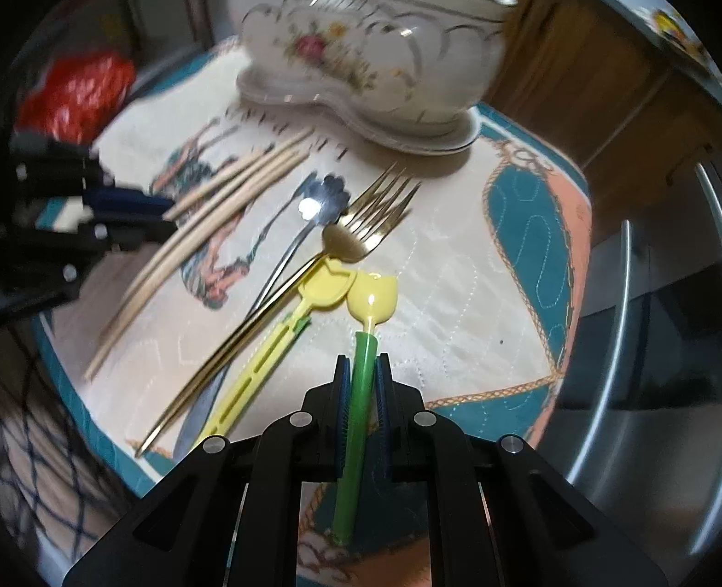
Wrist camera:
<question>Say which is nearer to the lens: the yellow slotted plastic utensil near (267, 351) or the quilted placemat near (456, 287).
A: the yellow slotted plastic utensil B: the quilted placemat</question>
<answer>A</answer>
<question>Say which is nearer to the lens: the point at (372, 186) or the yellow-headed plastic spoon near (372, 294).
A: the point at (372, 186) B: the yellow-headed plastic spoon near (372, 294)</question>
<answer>B</answer>
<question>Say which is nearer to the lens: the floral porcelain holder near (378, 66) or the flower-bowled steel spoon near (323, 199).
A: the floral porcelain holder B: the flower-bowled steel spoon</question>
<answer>A</answer>
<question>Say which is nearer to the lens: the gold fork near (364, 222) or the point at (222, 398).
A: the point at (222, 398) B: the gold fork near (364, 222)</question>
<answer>A</answer>
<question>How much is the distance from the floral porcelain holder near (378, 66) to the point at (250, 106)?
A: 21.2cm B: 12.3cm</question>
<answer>B</answer>
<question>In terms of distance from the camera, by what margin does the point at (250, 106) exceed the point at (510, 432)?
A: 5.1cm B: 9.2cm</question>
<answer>A</answer>
